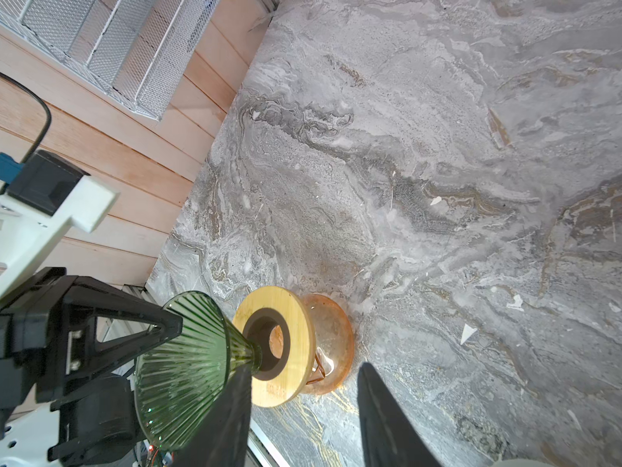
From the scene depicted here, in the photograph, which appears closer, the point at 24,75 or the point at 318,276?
the point at 318,276

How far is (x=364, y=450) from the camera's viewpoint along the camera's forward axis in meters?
0.09

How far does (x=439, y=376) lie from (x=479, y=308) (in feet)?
0.24

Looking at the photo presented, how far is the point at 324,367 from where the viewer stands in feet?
1.02

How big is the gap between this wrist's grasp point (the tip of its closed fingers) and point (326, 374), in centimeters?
23.7

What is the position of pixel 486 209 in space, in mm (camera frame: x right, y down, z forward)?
(180, -24, 274)

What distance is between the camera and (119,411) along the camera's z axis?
0.31 meters

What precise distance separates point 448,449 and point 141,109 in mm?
570

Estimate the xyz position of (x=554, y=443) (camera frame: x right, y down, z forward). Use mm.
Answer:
(187, 151, 210)

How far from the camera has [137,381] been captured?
0.20 meters

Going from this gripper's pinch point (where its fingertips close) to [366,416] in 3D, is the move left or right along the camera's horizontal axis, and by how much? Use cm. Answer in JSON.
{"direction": "right", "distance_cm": 2.1}

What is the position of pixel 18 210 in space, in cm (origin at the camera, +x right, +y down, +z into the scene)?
(-17.1, -1.3, 14.7)

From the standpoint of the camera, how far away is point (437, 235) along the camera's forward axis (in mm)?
291

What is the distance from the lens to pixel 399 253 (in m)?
0.31

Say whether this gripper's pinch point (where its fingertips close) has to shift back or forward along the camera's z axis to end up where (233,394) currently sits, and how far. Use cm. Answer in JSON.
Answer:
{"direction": "back", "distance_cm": 2.0}

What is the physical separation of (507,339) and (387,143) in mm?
243

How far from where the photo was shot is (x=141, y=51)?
0.47 m

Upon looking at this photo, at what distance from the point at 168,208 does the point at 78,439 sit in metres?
0.45

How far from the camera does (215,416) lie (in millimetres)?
67

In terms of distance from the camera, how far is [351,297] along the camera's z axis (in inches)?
12.66

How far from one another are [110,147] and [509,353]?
688 mm

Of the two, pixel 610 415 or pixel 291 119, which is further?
pixel 291 119

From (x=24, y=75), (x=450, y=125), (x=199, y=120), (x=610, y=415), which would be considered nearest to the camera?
(x=610, y=415)

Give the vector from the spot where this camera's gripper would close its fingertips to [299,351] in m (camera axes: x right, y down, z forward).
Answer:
(-0.006, 0.046, 0.132)

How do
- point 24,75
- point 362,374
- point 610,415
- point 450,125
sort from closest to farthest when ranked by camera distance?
point 362,374 → point 610,415 → point 450,125 → point 24,75

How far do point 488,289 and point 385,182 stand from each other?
0.519 ft
